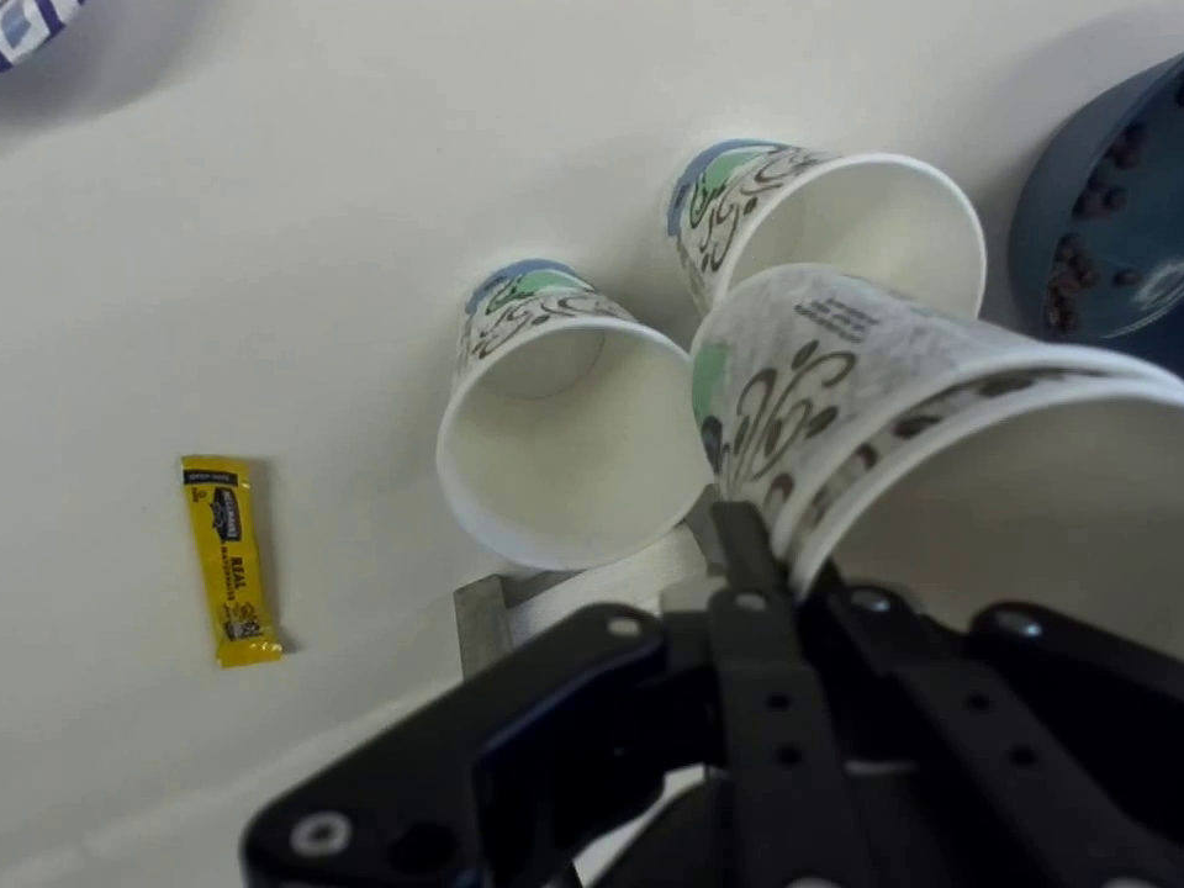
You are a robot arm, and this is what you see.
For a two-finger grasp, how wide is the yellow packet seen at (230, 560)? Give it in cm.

3 centimetres

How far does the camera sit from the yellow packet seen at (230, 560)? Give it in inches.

15 inches

